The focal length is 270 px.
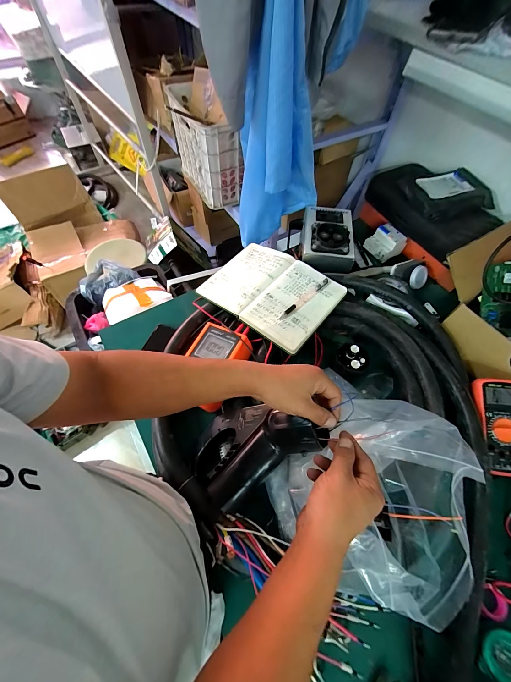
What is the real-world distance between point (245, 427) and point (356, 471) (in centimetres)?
19.4

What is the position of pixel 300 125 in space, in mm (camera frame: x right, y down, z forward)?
(85, -411, 521)

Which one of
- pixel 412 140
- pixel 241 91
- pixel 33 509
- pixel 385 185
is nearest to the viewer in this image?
pixel 33 509

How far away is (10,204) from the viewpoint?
147.4 centimetres

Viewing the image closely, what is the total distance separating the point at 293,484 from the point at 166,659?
21.3 cm

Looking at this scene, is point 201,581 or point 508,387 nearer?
point 201,581

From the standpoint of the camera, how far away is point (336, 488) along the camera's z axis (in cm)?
29.1

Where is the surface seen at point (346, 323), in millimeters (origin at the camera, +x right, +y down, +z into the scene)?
(206, -39, 615)

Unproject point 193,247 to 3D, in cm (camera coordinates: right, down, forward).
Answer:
(-30.4, -45.7, 134.1)

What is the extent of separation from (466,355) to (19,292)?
6.453ft

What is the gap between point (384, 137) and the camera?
0.833 meters

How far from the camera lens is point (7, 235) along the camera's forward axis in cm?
188.6

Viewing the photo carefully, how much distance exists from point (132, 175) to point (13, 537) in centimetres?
263.3

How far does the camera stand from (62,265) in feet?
4.615

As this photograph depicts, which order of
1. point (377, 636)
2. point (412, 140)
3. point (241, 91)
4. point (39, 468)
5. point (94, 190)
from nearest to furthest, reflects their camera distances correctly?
point (39, 468) → point (377, 636) → point (241, 91) → point (412, 140) → point (94, 190)

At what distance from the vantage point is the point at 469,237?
24.02 inches

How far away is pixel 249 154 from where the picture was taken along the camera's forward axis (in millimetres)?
626

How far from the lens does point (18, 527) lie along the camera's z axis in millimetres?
166

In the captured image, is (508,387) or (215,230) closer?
(508,387)

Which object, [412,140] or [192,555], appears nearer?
[192,555]

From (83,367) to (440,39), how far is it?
68.9 centimetres

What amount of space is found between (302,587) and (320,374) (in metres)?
0.214

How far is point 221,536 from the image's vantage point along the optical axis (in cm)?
41.7
